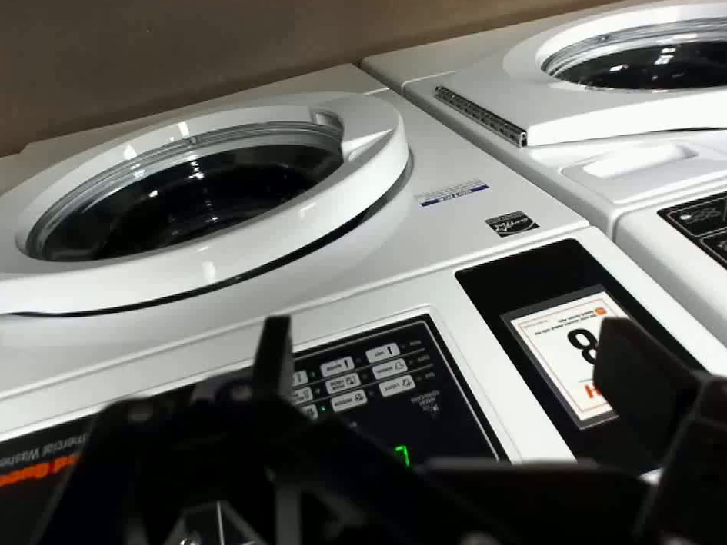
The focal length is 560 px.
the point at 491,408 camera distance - 0.368 metres
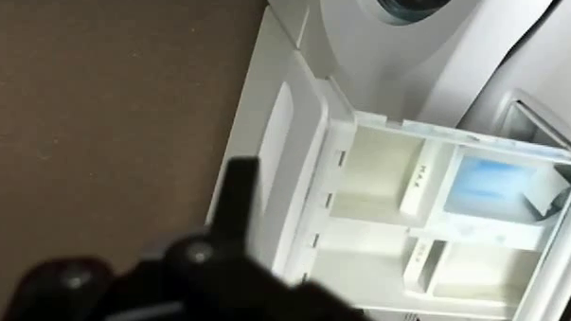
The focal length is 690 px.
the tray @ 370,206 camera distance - 0.414 metres
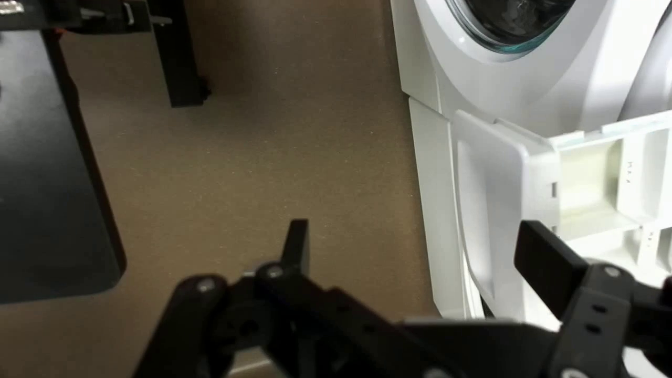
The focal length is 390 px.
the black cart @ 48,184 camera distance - 0.250 metres
